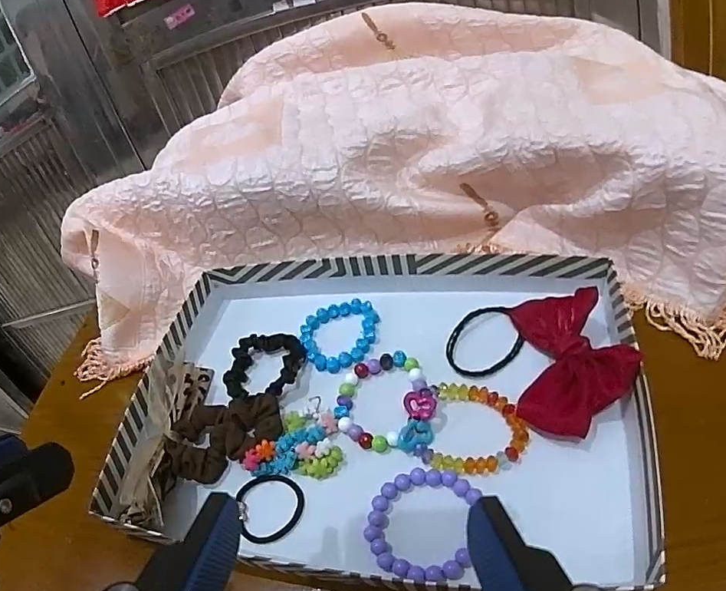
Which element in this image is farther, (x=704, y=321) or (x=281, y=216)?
(x=281, y=216)

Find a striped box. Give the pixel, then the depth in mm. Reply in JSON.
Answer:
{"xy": [651, 472], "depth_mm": 192}

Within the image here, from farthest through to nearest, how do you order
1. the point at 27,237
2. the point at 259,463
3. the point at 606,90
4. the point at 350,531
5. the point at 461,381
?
the point at 27,237 > the point at 606,90 > the point at 461,381 > the point at 259,463 > the point at 350,531

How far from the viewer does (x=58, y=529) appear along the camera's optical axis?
0.899 feet

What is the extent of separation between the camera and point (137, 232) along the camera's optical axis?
0.438m

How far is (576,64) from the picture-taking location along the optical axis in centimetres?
36.4

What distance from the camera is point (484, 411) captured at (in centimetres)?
27.6

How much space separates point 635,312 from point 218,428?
0.312 metres

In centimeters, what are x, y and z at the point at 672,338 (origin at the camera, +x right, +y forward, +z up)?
(22.6, 28.8, -2.1)

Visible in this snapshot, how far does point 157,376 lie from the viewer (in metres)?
0.310

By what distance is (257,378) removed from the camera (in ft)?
1.106

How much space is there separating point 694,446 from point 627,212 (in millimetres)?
166

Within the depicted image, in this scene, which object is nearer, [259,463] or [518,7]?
[259,463]

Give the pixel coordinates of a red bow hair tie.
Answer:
(578, 372)

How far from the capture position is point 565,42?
1.454ft

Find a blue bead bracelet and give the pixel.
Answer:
[340,338]

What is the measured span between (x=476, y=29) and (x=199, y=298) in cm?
40.5

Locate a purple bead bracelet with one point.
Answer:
(421, 526)

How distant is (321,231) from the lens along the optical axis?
0.407 metres

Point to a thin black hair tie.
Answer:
(271, 510)

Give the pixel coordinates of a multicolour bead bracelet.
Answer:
(382, 407)

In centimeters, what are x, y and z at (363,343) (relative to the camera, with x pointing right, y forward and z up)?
(0.0, 33.0, -3.4)

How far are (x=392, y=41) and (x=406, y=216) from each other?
0.856 ft
